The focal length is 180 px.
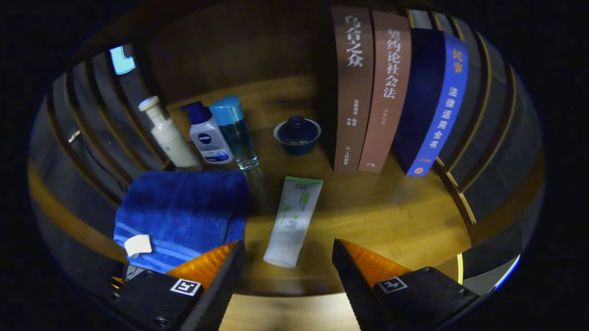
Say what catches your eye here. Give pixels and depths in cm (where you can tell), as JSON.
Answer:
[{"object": "wooden desk", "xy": [400, 211], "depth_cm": 20.9}, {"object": "slim cream-white bottle", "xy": [168, 134], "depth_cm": 22.2}, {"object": "small round dark blue bowl", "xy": [297, 134], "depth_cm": 27.1}, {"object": "dark blue book", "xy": [435, 102]}, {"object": "clear glass-like bottle", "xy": [235, 132]}, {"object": "folded blue towel", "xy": [182, 217], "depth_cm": 16.3}]

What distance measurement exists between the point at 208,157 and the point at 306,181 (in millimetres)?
185

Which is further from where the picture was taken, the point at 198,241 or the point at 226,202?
the point at 226,202

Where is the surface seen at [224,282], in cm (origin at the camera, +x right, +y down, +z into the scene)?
(-4.1, 7.8, 7.6)

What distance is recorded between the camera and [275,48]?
0.796 ft

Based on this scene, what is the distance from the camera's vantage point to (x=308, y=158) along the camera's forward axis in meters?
0.30

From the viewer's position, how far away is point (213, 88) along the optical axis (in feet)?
0.96

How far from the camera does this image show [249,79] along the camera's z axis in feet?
0.95

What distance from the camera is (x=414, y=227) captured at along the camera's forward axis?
187 mm

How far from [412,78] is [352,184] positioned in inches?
8.07

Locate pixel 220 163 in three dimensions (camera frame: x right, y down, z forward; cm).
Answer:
(-13.7, -0.6, 31.2)

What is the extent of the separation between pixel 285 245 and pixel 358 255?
11.1 centimetres

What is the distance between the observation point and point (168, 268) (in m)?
0.13

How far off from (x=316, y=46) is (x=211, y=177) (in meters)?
0.29

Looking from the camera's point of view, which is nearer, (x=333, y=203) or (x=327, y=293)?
(x=327, y=293)

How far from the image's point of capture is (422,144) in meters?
0.20

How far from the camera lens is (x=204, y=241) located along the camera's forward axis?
0.473 ft

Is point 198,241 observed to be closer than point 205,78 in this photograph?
Yes
